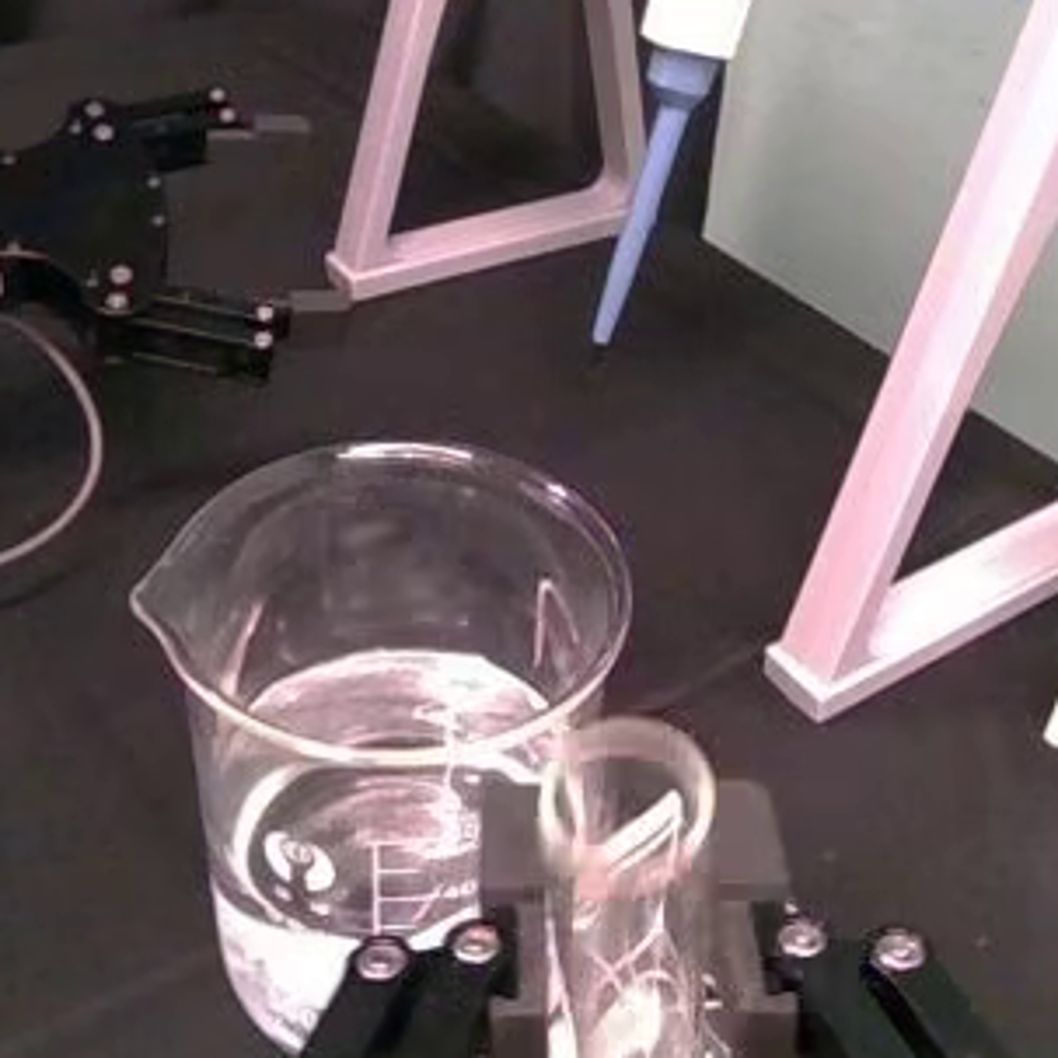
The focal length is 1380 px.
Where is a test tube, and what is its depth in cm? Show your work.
Position in the image: (619, 958)
Opposite edges: (552, 915), (709, 911)
Size in pixels = √((709 - 552)² + (915 - 911)²) = 157 px
Real size ≈ 1.6 cm
Distance from the camera = focal length · real size / size in pixels = 1380 · 1.6 / 157 = 14.1 cm
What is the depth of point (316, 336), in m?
0.566
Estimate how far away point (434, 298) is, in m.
0.601
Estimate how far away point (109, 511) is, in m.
0.469
